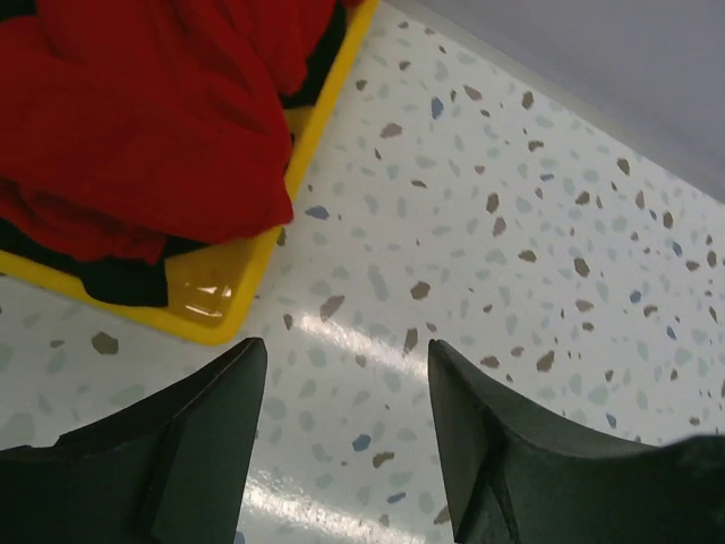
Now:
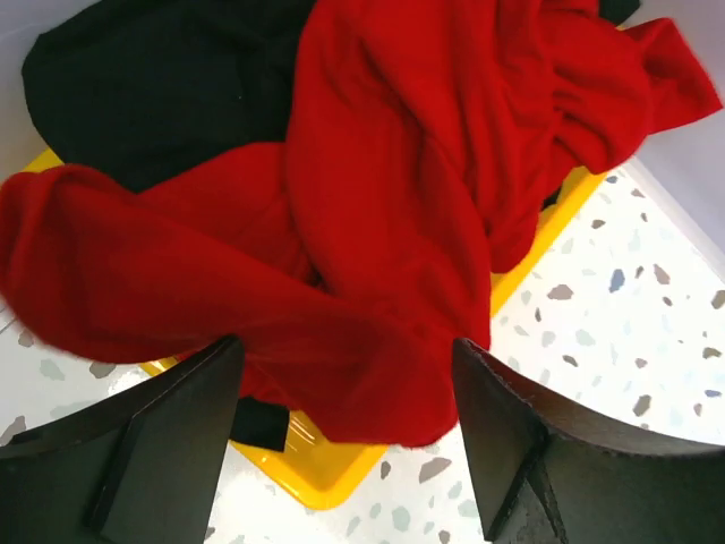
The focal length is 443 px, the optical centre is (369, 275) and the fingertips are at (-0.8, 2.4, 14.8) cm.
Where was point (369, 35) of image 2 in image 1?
out of view
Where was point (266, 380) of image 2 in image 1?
[119, 231]
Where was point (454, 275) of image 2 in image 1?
[236, 88]
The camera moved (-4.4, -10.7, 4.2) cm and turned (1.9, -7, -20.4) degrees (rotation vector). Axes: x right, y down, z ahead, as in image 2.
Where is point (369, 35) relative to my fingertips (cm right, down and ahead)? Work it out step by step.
In image 1: out of view, so can't triangulate
Estimated depth ≈ 18.8 cm
Right of the camera = (x - centre x) * depth / focal length = (369 - 369) * 18.8 / 443 = 0.0 cm
Down from the camera = (y - centre y) * depth / focal length = (35 - 275) * 18.8 / 443 = -10.2 cm
From the fingertips = (right, down, depth) - fingertips = (0.0, -10.2, 18.8) - (-0.8, 2.4, 14.8) = (0.8, -12.6, 4.0) cm
Would closing now pinch that exact spot? no
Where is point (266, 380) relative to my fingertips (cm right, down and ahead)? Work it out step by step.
In image 1: (119, 231)
Lens distortion: small
Corrected for the turn = (119, 231) rotated by (-1.9, 7, 20.4) degrees = (212, 177)
Shift in y = 177 - 380 = -203 px
Pixels from centre = 177 - 275 = -98 px
Depth = (focal length * move down - pixels from centre * move ahead) / shift = (443 * (-10.7) - (-98) * 4.2) / (-203) = (-4740.1 - (-411.6)) / (-203) = -4328.5 / (-203) = 21.3 cm
Right of the camera = (x - centre x) * depth / focal length = (266 - 369) * 21.3 / 443 = -5.0 cm
Down from the camera = (y - centre y) * depth / focal length = (380 - 275) * 21.3 / 443 = 5.0 cm
From the fingertips = (right, down, depth) - fingertips = (-5.0, 5.0, 21.3) - (-0.8, 2.4, 14.8) = (-4.2, 2.6, 6.5) cm
Would closing now pinch that exact spot? no
